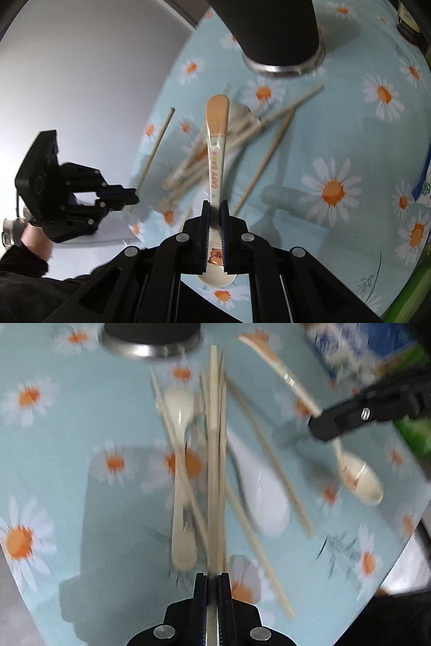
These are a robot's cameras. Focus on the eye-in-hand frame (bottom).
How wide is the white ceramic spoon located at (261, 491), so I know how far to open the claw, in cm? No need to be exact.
3 centimetres.

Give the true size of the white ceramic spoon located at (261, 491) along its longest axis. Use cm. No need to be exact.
8 centimetres.

